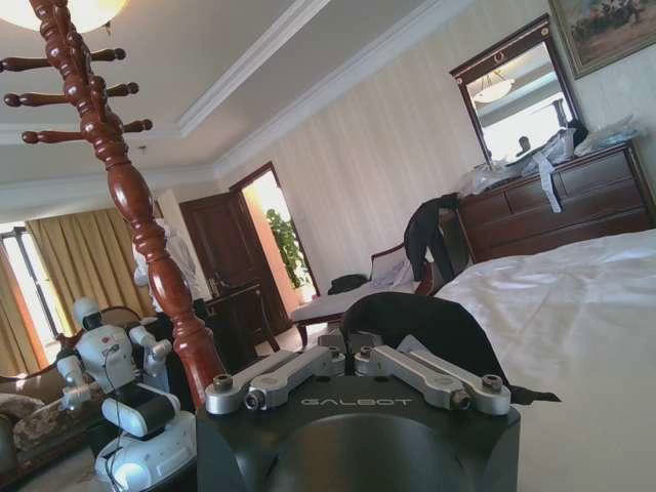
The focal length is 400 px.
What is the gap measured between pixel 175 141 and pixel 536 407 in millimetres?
4413

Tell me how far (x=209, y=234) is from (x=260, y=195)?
0.84m

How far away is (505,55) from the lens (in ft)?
9.97

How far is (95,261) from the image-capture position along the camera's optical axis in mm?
4923

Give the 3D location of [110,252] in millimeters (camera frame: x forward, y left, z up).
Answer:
(5061, 2712, -45)

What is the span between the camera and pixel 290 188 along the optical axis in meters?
4.86

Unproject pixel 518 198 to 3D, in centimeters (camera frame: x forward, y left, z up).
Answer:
(281.4, -137.0, 35.9)

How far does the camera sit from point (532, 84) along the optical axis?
2979 mm

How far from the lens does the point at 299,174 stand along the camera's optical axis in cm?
471.3

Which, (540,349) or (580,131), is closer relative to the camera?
(540,349)

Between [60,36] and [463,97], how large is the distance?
3.11 metres

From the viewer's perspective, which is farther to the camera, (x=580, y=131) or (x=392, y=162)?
(x=392, y=162)

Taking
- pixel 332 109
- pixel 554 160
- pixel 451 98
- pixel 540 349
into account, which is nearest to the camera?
pixel 540 349

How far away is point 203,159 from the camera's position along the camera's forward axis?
5.19 m

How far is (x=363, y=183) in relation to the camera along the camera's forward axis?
4.19 meters

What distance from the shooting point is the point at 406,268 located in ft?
11.11

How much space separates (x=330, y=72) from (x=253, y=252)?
2595mm
